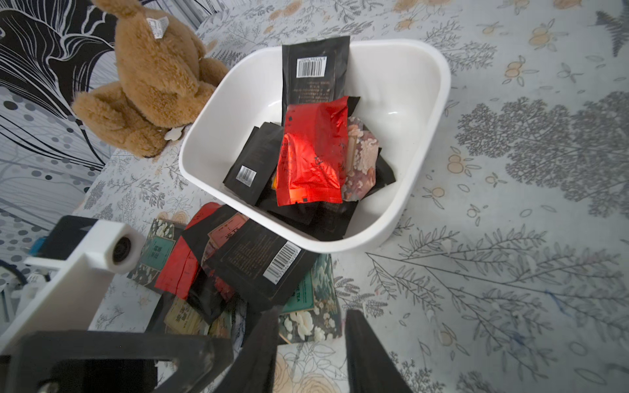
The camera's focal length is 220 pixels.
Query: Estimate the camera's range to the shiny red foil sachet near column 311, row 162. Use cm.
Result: Around 16.4 centimetres.
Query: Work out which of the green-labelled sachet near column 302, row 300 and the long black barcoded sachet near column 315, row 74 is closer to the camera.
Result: The green-labelled sachet.
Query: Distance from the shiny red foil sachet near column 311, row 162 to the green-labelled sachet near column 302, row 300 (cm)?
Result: Around 10.6 centimetres.
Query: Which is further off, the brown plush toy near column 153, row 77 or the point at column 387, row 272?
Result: The brown plush toy near column 153, row 77.
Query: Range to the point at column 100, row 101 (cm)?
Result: Around 31.9 centimetres.
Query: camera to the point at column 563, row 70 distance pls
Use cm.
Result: Around 17.2 centimetres.
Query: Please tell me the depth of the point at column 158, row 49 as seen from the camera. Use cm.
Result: Around 29.0 centimetres.
